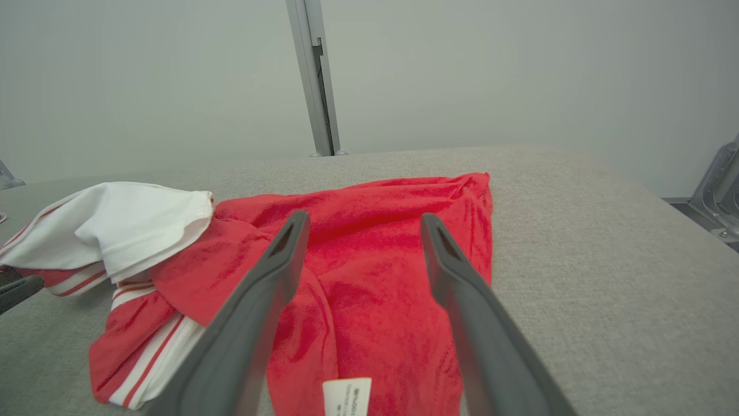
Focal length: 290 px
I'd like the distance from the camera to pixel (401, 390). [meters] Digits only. 0.145
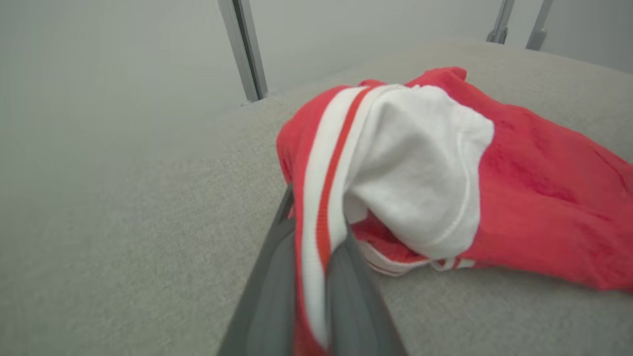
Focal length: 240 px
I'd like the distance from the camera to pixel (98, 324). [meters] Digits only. 0.138
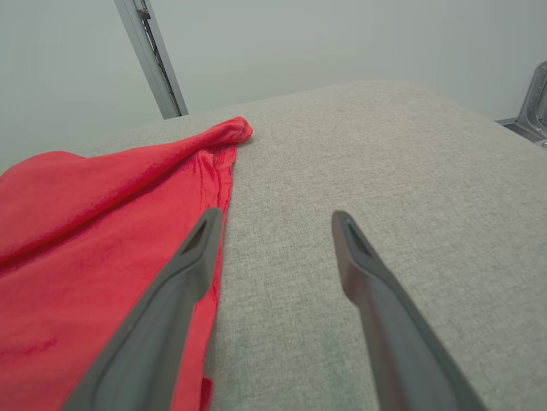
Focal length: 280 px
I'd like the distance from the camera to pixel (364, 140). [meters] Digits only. 0.271
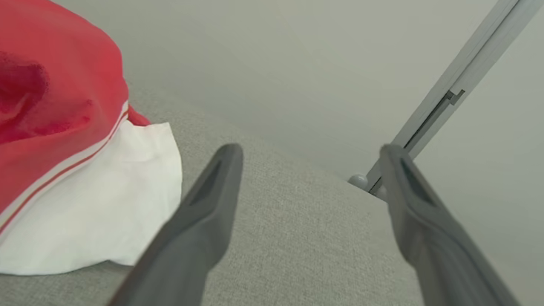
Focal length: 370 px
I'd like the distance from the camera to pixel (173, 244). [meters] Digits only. 0.077
